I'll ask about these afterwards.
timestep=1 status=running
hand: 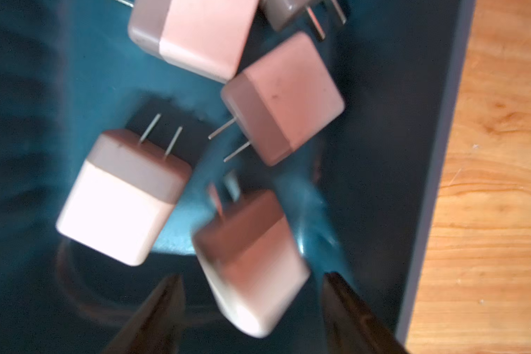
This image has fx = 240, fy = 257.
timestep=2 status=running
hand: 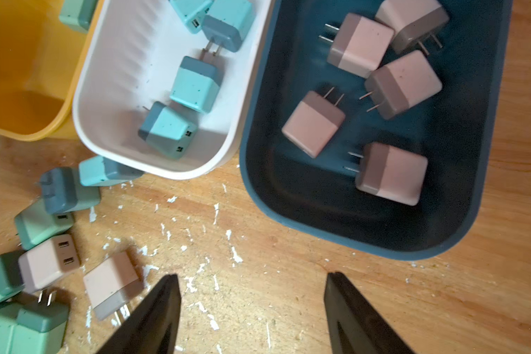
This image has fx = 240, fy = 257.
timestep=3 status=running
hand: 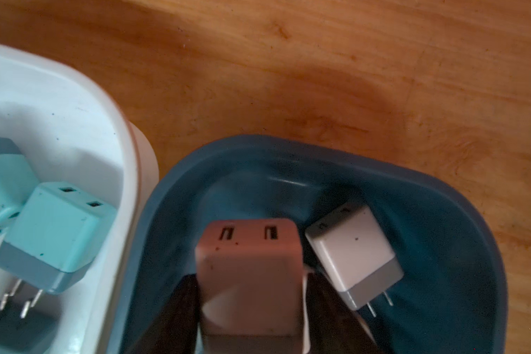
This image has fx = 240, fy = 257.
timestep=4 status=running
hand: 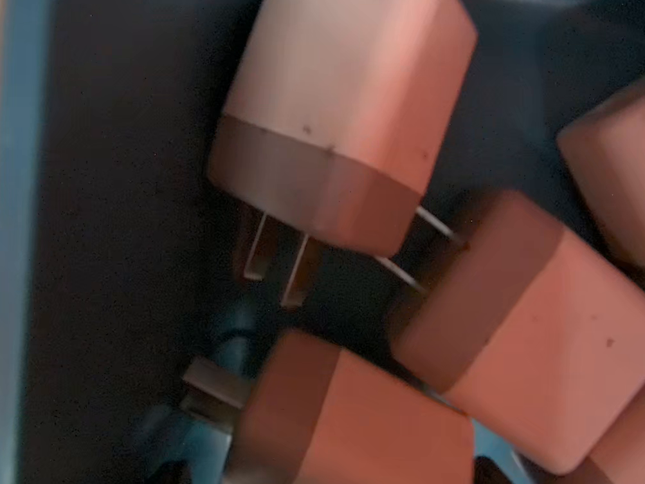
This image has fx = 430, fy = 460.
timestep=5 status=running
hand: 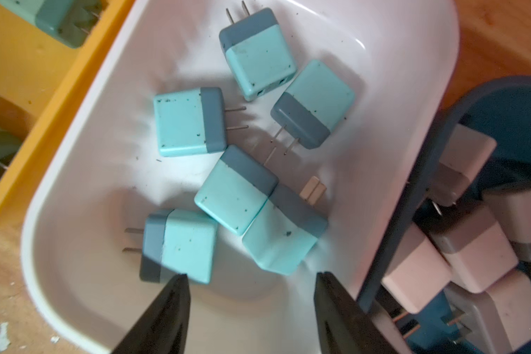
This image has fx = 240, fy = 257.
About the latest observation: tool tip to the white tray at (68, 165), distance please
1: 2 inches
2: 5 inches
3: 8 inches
2
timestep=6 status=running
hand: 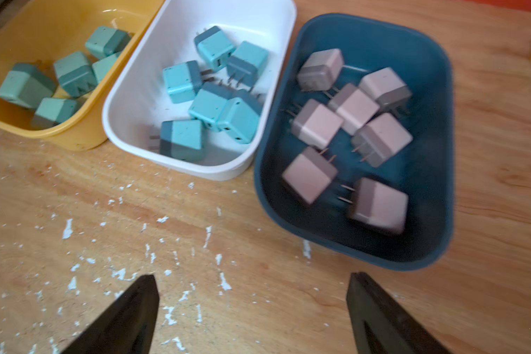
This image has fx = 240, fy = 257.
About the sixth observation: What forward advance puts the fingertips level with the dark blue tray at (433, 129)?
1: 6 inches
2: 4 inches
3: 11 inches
1
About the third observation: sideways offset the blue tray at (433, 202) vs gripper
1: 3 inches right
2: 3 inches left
1
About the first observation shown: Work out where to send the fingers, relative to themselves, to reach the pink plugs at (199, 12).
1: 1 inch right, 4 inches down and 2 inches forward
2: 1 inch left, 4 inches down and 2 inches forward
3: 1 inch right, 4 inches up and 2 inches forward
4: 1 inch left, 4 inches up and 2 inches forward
4
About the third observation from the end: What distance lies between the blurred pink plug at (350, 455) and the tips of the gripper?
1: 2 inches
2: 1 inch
2
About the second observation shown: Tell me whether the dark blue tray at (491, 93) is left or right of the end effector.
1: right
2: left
1
